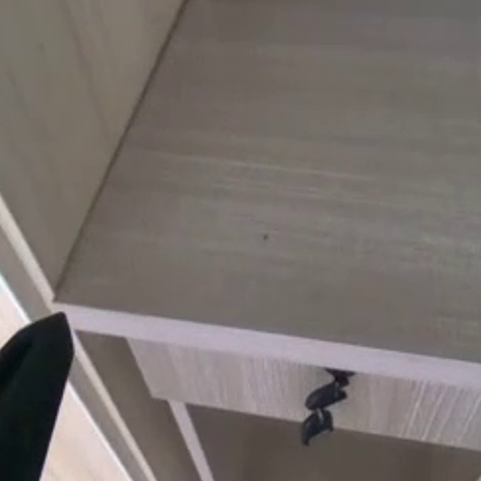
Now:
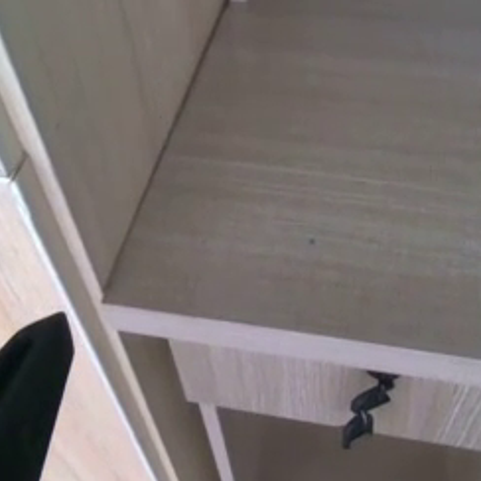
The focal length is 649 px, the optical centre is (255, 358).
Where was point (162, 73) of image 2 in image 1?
[116, 67]
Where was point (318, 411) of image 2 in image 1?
[282, 407]
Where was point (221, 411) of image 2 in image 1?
[191, 407]
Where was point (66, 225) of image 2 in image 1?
[7, 225]
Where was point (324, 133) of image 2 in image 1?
[282, 125]
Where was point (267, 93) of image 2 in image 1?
[226, 85]
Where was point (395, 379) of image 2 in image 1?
[350, 376]
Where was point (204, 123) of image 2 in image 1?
[161, 117]
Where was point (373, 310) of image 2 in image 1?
[325, 307]
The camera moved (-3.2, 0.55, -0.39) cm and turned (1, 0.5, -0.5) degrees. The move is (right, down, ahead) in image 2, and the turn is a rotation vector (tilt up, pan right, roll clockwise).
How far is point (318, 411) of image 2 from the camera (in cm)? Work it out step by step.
In image 1: (282, 407)
Lens distortion: small
Without the rotation = (282, 407) rotated by (-1, -0.5, 0.5) degrees = (276, 419)
Shift in x = 276 - 318 = -42 px
Pixels from centre = 276 - 255 = 21 px
Depth = (focal length × move right - pixels from centre × move ahead) / shift = (649 × (-3.2) - 21 × (-0.39)) / (-42) = (-2076.8 - (-8.19)) / (-42) = -2068.61 / (-42) = 49.3 cm
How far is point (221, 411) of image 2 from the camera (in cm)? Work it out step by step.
In image 1: (191, 407)
Lens distortion: small
Without the rotation = (191, 407) rotated by (-1, -0.5, 0.5) degrees = (185, 418)
Shift in x = 185 - 221 = -36 px
Pixels from centre = 185 - 255 = -70 px
Depth = (focal length × move right - pixels from centre × move ahead) / shift = (649 × (-3.2) - (-70) × (-0.39)) / (-36) = (-2076.8 - 27.3) / (-36) = -2104.1 / (-36) = 58.4 cm
